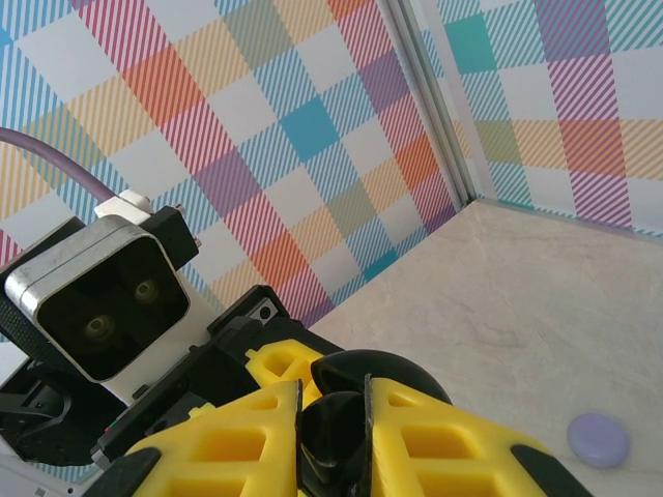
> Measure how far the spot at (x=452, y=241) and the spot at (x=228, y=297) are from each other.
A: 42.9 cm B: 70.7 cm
A
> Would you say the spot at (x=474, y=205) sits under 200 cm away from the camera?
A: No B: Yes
B
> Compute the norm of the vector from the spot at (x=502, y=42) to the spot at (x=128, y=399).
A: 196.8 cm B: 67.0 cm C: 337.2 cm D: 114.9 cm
B
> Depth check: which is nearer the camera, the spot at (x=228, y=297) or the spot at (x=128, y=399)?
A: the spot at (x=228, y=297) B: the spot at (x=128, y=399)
B
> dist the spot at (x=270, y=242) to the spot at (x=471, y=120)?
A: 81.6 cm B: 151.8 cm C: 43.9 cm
C
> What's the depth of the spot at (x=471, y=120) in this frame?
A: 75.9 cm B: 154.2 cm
A
